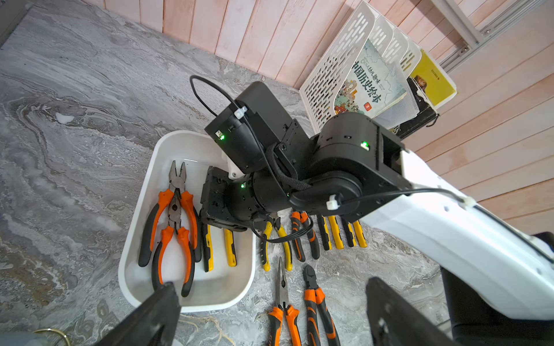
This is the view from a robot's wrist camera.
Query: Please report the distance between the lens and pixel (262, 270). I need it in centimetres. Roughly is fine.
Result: 35 centimetres
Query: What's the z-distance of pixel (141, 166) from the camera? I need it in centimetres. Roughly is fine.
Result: 33 centimetres
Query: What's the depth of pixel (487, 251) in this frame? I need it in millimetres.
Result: 142 millimetres
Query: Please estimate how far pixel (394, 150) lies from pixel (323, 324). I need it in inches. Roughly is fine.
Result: 13 inches
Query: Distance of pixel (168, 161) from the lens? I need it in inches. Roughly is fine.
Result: 14 inches
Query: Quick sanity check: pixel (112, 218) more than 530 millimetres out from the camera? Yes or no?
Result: No
